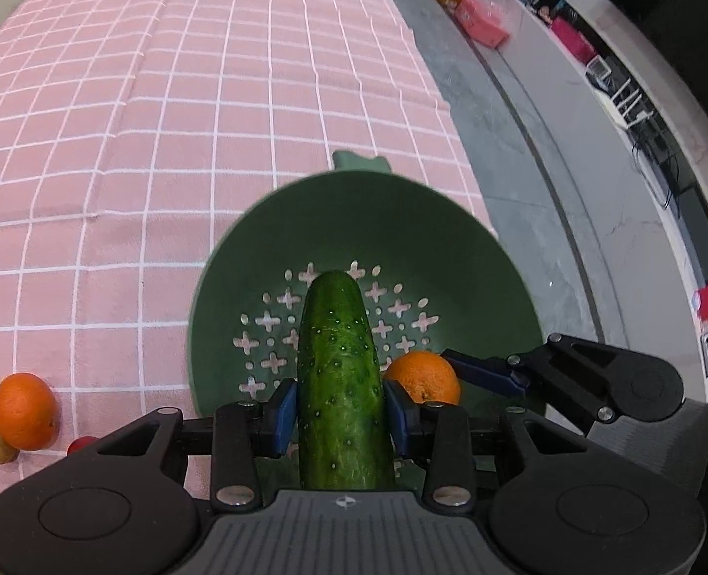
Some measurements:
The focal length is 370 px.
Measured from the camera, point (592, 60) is 124.4 centimeters away.
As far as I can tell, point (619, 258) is 112.8 centimeters from the camera.
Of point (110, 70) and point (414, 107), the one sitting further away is point (414, 107).
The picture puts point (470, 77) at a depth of 128.2 centimeters.
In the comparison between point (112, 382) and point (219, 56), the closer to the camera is point (112, 382).
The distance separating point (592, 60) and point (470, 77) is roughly 73.3 centimeters.
